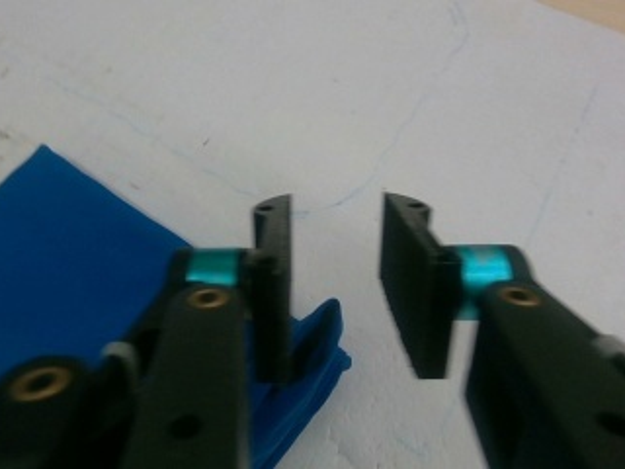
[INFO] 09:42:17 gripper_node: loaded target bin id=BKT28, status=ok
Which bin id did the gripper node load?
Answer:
BKT28
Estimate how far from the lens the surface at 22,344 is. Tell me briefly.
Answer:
About 15.1 cm.
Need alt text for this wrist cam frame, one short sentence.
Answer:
A black two-finger gripper over a pale surface with blue fabric at the left.
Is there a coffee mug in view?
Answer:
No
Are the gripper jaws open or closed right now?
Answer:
Open
